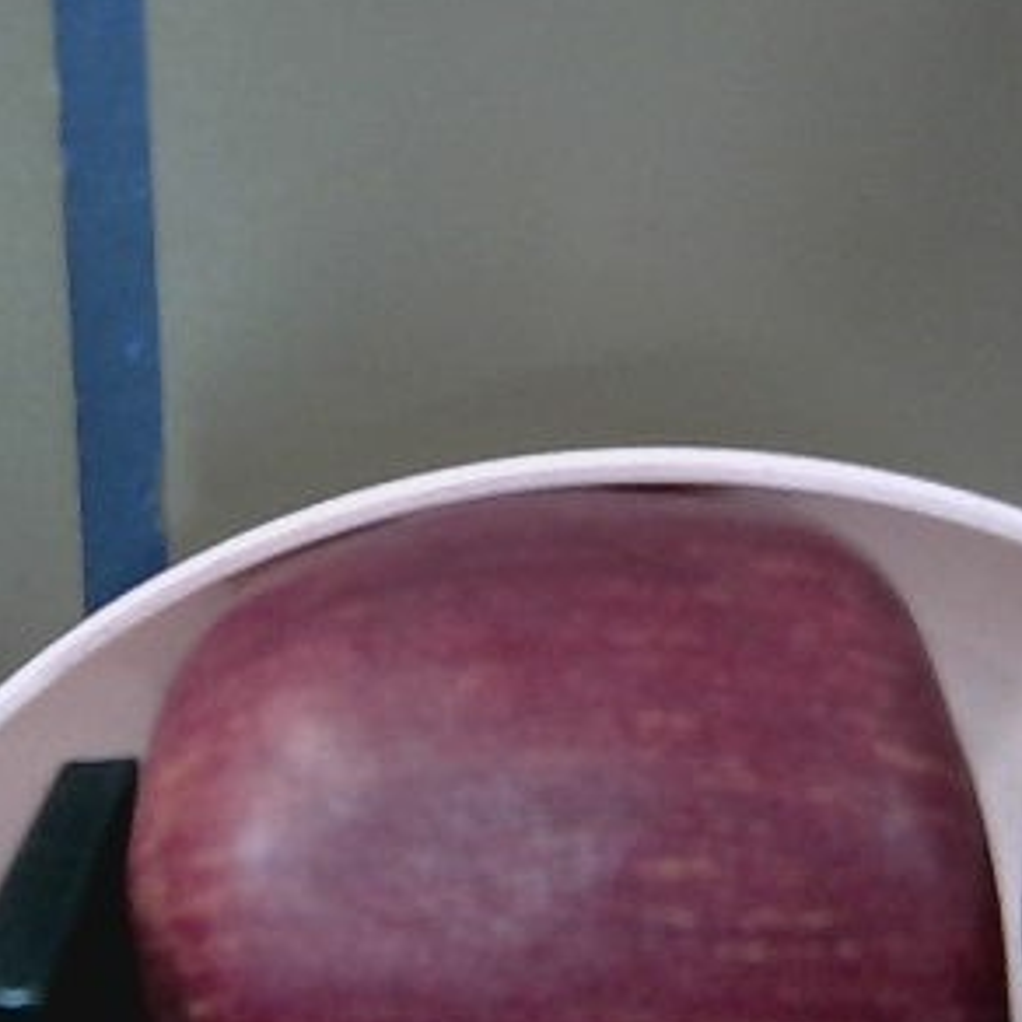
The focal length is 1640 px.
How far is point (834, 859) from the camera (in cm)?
11.7
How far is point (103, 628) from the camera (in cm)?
15.8
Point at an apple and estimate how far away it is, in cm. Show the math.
Position in the image: (568, 915)
Endpoints: (131, 876), (992, 876)
Size in the image = 992 - 131 = 861 px
True size ≈ 6.5 cm
Depth = focal length · true size / size in the image = 1640 · 6.5 / 861 = 12.4 cm
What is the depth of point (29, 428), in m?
0.184
